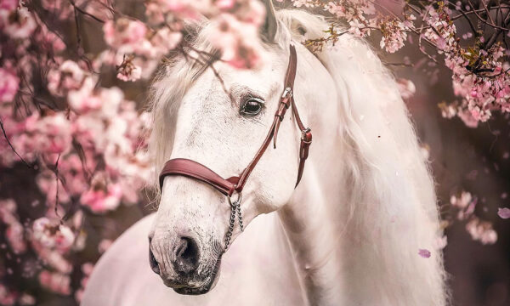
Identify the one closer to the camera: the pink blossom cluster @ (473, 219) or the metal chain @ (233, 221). The metal chain.
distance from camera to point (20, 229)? Approx. 1.66m.
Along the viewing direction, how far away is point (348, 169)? Approx. 1.56m.
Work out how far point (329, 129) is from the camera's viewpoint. Approx. 1.53m.
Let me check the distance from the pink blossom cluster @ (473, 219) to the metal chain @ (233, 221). Approx. 0.67m.
